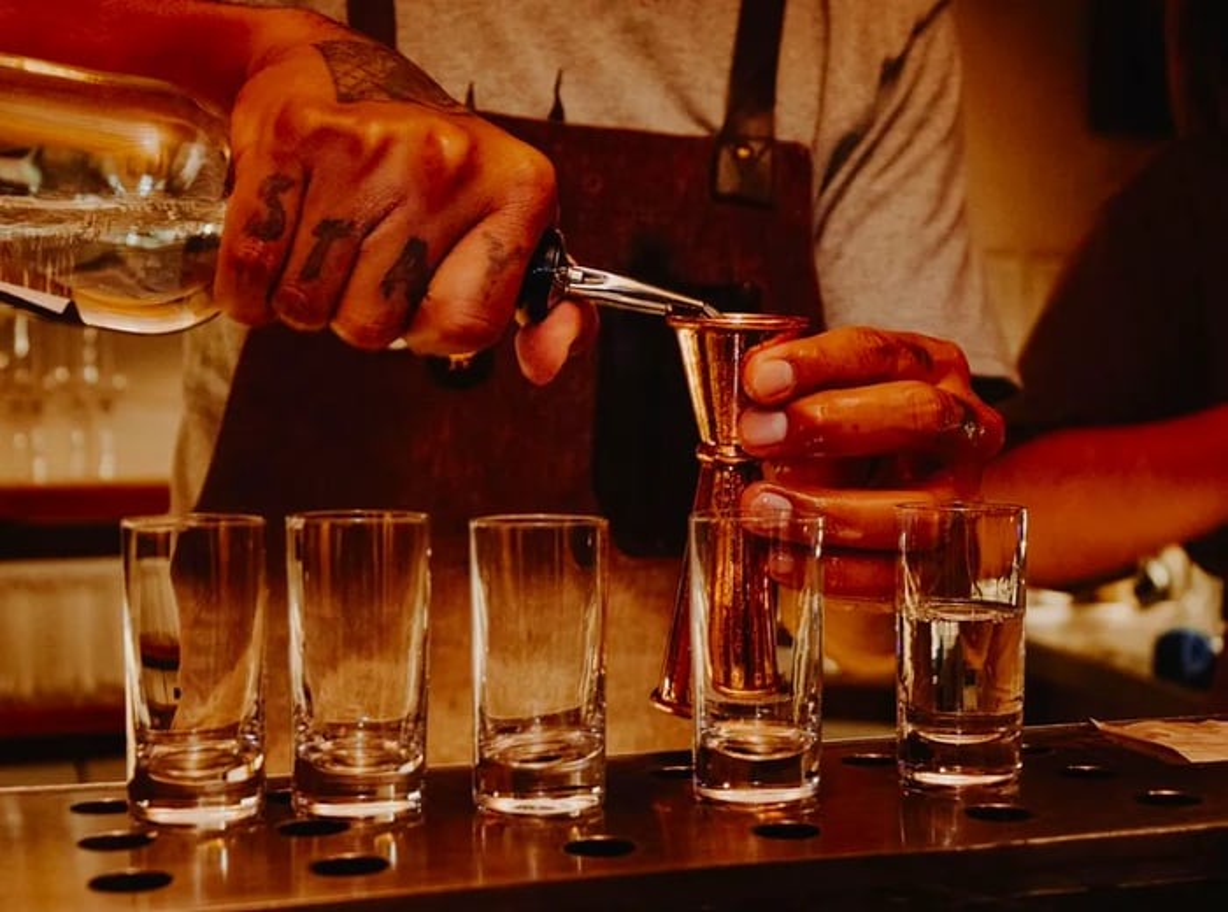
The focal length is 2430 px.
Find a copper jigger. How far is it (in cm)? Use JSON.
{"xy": [720, 486], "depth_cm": 68.1}
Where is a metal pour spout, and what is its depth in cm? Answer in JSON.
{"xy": [595, 286], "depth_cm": 70.3}
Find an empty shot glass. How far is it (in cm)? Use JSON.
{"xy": [356, 662], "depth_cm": 62.1}
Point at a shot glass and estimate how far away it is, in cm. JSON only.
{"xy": [195, 669], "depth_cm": 61.5}
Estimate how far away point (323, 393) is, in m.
0.965
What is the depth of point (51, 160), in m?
0.713
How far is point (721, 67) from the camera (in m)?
1.034
